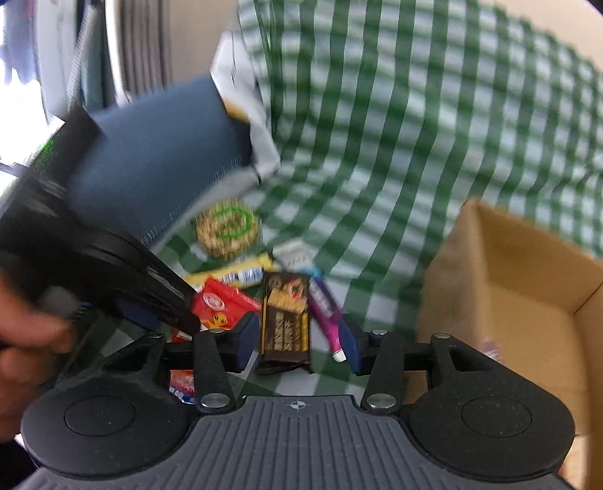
the black bar seen at (286, 324) depth: 10.1 inches
est. distance the cardboard box seen at (527, 302) to the spot at (495, 288): 2.3 inches
direct distance the spot at (68, 143)–the black bar seen at (286, 324): 8.8 inches
distance camera to the spot at (495, 288): 11.6 inches
the cardboard box seen at (527, 302) depth: 11.0 inches
measured depth of the spot at (394, 351): 3.2 inches
